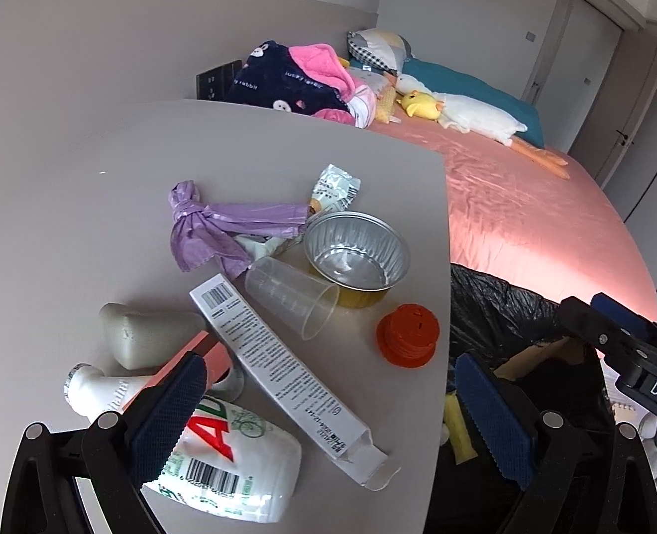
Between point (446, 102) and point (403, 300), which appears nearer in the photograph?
point (403, 300)

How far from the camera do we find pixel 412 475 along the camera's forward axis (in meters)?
0.15

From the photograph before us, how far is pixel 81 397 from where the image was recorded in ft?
0.38

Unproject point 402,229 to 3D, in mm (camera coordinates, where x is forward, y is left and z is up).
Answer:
(304, -75, 38)

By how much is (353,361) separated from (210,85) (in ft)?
2.03

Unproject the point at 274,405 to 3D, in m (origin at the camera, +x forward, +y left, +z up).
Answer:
(0.175, 0.034, -0.085)

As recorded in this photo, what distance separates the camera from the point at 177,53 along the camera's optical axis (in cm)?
39.9

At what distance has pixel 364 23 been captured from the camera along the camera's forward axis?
1.67m

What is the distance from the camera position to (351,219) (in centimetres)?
25.5

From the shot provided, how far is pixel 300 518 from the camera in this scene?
0.13m

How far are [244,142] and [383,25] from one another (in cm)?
269.8

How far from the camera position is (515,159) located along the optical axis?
4.188ft

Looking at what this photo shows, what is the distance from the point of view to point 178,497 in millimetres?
105

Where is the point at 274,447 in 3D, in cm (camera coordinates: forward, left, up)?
(12.7, 2.6, -8.6)

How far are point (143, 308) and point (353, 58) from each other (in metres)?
1.95

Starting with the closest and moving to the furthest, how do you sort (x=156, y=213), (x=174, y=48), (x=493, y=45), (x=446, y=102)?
1. (x=156, y=213)
2. (x=174, y=48)
3. (x=446, y=102)
4. (x=493, y=45)

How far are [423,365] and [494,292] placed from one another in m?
0.28

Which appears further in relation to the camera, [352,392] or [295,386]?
[352,392]

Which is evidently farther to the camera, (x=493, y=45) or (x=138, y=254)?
(x=493, y=45)

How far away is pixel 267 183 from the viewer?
0.32 meters

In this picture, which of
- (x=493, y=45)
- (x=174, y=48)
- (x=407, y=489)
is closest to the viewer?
(x=407, y=489)

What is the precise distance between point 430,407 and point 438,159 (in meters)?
0.37

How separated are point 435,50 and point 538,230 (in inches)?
88.23
